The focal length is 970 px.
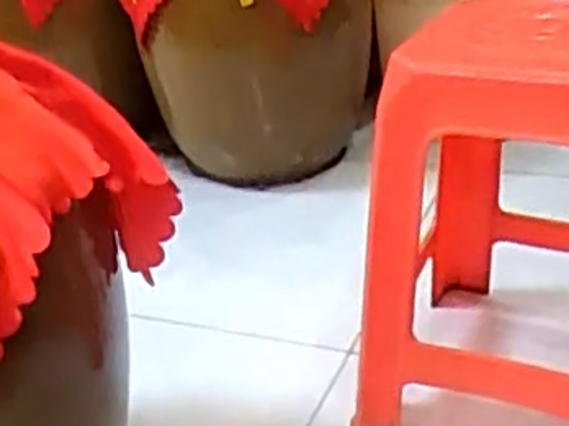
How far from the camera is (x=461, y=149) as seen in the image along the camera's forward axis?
1.247 metres

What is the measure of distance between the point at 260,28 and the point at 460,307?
542mm

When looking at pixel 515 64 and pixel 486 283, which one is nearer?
pixel 515 64

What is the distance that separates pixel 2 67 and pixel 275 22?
2.414 ft

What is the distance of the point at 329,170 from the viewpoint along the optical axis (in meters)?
1.710

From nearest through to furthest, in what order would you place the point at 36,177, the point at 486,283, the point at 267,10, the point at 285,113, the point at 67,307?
the point at 36,177 → the point at 67,307 → the point at 486,283 → the point at 267,10 → the point at 285,113

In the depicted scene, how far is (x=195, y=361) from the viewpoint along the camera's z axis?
4.448ft

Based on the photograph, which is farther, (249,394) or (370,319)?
(249,394)

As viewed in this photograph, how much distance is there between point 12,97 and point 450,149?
23.91 inches

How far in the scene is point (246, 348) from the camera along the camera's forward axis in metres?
1.336

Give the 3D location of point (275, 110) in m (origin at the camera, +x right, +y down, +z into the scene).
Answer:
(-0.016, -0.177, 1.653)

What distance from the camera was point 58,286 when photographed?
2.912 feet

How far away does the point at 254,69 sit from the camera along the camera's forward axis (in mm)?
1595

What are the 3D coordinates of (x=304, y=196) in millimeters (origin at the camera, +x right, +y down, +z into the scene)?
(34, -29, 1659)

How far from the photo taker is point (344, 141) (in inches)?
68.76

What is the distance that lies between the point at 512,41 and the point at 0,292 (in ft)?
1.856

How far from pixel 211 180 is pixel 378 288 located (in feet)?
2.392

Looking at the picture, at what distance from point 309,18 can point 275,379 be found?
58.4cm

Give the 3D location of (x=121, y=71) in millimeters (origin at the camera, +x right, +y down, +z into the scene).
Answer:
(-291, -254, 1704)

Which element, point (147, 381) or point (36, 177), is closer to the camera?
point (36, 177)

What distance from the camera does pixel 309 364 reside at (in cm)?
131.6

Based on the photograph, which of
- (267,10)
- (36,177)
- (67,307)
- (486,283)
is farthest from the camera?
(267,10)

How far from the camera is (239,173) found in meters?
1.724
